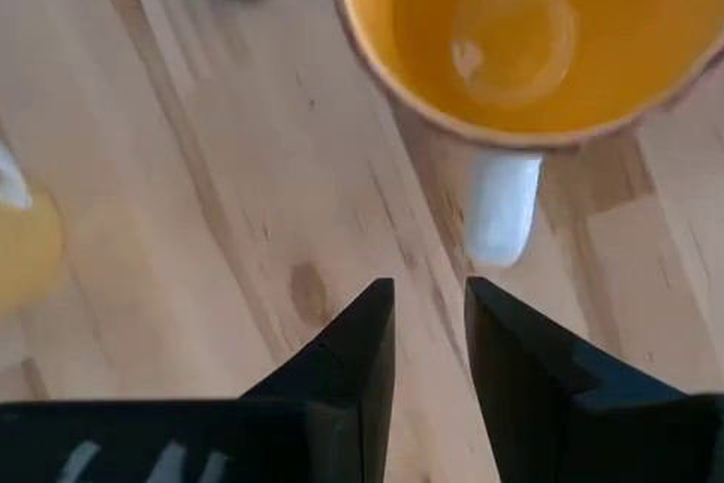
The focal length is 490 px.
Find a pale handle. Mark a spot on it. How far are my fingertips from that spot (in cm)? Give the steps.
Where the fingertips would meet: pixel (436, 296), depth ~ 10.9 cm
Pale handle: pixel (501, 207), depth ~ 12.0 cm
Ahead = object depth - fingertip depth = 12.0 - 10.9 = 1.1 cm
Right of the fingertips ~ 1.7 cm
Down from the fingertips ~ -2.0 cm
Straight-line distance = sqrt(ahead**2 + right**2 + down**2) = sqrt(1.1**2 + 1.7**2 + (-2.0)**2) = 2.8 cm
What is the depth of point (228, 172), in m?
0.220
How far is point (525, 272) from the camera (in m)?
0.204
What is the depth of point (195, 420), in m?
0.035
